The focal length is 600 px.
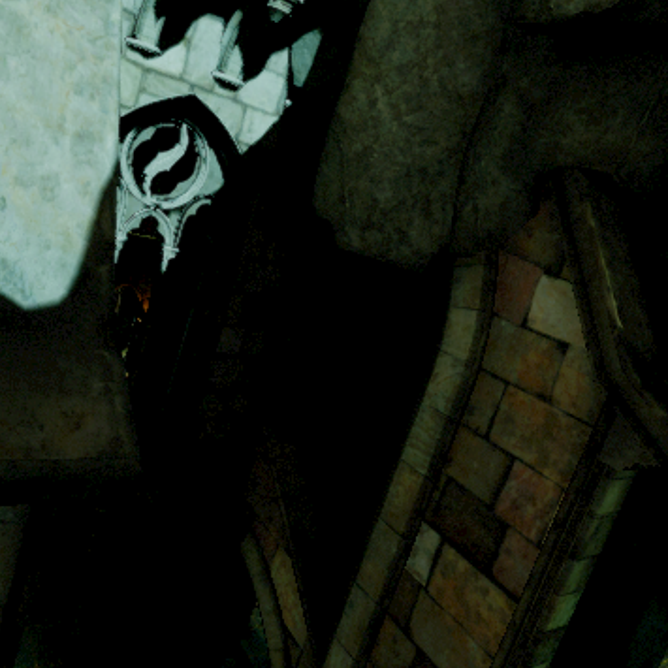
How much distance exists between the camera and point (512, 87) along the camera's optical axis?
6.47 m

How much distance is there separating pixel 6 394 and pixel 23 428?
0.48ft

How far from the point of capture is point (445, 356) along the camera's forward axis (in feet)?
24.7

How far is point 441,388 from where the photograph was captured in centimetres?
753

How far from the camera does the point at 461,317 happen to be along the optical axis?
739cm

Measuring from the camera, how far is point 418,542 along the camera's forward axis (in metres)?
7.70

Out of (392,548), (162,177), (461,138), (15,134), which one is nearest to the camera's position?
(15,134)

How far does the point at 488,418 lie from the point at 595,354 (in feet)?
4.59

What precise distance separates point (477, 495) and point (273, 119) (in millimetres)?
5606

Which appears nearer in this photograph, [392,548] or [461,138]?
[461,138]

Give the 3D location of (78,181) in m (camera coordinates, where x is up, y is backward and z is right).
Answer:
(0.72, -2.67, -1.21)

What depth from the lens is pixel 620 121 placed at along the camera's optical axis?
6185 mm

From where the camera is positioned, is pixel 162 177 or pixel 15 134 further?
pixel 162 177

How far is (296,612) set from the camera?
9.29 m

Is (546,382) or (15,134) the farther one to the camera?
(546,382)

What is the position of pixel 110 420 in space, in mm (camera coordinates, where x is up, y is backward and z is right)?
(-330, -2290, -875)

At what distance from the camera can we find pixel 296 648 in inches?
363

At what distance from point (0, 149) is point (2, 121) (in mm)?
145

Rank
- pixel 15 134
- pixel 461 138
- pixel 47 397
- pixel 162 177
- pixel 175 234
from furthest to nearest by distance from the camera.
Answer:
pixel 162 177 > pixel 175 234 > pixel 461 138 > pixel 15 134 > pixel 47 397

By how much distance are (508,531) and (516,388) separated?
150 cm

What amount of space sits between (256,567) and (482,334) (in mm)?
5590

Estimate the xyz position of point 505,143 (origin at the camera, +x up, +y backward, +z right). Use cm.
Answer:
(208, -662, 182)

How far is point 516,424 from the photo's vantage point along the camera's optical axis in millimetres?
6862
